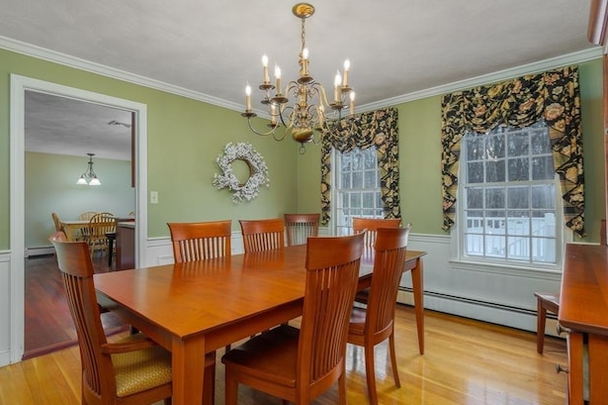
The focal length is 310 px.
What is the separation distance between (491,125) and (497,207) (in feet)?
2.66

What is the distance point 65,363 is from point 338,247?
2438 mm

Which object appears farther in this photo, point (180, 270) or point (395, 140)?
point (395, 140)

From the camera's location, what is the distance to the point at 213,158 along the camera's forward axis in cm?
362

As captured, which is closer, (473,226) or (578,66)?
(578,66)

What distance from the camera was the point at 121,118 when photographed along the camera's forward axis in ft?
14.1

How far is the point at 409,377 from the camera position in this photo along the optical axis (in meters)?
2.10

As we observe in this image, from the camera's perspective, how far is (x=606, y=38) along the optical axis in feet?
6.21

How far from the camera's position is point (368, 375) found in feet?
5.42

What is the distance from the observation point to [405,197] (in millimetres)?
3606

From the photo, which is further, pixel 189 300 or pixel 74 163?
pixel 74 163

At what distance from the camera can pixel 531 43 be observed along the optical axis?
2.43m

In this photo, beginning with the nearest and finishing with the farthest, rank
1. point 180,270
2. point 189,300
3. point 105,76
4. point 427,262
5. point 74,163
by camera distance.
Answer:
point 189,300 → point 180,270 → point 105,76 → point 427,262 → point 74,163

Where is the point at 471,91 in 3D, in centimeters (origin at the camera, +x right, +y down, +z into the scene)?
(167, -110, 310)

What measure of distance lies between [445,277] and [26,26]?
13.7ft

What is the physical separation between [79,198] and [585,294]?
9066 mm

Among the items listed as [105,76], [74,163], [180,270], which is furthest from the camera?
[74,163]

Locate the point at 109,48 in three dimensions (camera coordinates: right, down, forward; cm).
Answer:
(-154, -122, 242)

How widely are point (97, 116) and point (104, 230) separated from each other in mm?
3066

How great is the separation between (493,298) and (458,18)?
2.50 m

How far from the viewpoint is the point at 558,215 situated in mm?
2753

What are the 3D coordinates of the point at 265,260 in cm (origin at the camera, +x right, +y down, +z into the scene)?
(-26, 40, 211)

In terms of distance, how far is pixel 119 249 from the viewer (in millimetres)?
4268
